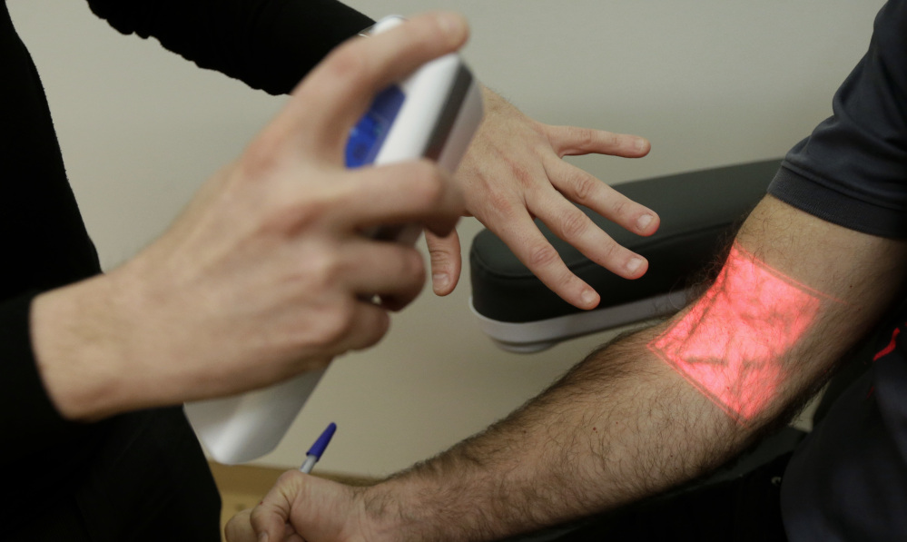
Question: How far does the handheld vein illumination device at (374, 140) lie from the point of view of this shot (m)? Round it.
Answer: The depth is 0.31 meters.

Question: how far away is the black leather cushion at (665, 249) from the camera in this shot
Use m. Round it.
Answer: The camera is 0.57 meters from the black leather cushion at (665, 249).

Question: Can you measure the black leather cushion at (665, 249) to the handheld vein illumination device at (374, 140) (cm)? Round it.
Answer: I get 32 centimeters.

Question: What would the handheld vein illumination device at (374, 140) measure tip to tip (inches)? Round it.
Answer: It comes to about 7 inches.

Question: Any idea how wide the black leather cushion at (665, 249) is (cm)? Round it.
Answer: Looks like 8 centimeters.

